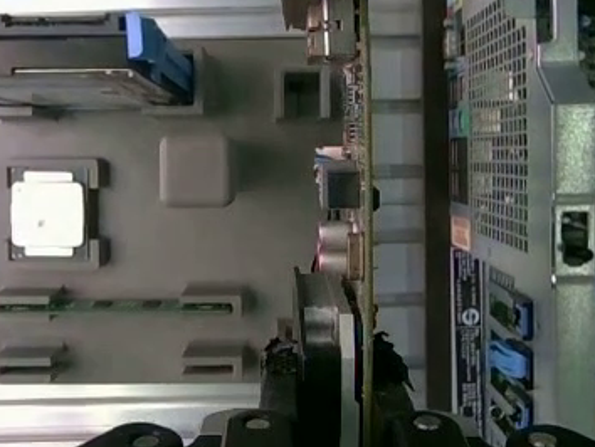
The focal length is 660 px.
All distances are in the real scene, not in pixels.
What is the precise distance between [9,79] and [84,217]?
0.460 ft

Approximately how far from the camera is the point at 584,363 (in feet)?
0.808

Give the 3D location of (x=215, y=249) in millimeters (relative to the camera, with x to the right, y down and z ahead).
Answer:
(-50, 15, 406)

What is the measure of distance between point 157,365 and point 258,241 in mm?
98

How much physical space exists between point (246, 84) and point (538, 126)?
197mm

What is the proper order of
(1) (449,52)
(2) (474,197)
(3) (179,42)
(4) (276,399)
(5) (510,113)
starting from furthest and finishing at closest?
(3) (179,42) > (1) (449,52) > (2) (474,197) > (5) (510,113) > (4) (276,399)

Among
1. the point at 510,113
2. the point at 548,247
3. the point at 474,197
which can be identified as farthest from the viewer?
the point at 474,197

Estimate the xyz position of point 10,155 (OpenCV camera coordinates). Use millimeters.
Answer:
(-173, -41, 396)

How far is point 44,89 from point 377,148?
20.0 cm

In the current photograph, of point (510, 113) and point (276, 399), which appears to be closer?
point (276, 399)

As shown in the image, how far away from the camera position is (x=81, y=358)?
41.0 cm

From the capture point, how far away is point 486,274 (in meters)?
0.396

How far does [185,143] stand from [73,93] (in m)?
0.083

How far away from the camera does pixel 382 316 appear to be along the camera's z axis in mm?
417

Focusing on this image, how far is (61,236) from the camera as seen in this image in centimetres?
38.7

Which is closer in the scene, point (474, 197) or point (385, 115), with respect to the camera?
point (474, 197)

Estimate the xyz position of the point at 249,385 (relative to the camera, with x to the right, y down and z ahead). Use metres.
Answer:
(-0.029, 0.099, 0.416)

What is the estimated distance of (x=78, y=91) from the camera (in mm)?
300

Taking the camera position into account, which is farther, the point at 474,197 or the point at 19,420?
the point at 19,420

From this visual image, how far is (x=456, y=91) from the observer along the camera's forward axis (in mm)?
369

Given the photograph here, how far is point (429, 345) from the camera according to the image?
0.405 meters

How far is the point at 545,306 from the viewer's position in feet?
0.829

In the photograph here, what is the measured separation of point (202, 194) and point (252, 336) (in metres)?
0.171
